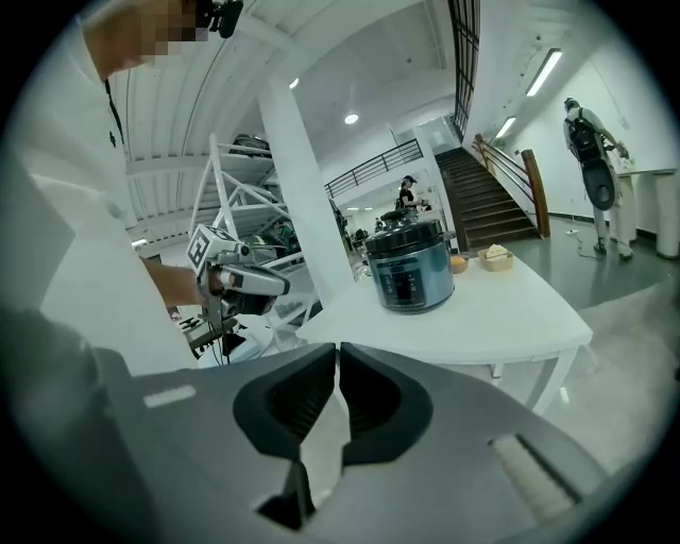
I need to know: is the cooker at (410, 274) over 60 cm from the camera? No
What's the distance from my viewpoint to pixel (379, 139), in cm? Depth: 565 cm.
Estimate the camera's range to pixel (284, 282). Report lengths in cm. Looks like 23 cm.
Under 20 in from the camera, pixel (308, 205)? No
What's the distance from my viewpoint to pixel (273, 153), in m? Depth: 1.06 m.
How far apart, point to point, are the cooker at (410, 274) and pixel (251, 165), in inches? They're about 57 in apart.
